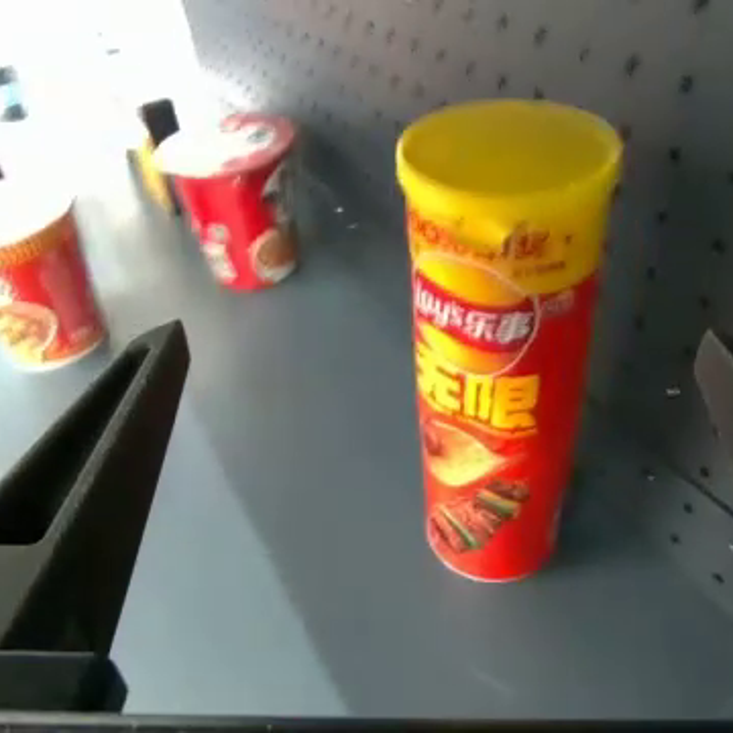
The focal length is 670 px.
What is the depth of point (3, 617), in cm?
6.8
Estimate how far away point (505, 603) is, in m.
0.32
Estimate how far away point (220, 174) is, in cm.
43.4
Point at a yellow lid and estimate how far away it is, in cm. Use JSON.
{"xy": [510, 149], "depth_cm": 20.4}
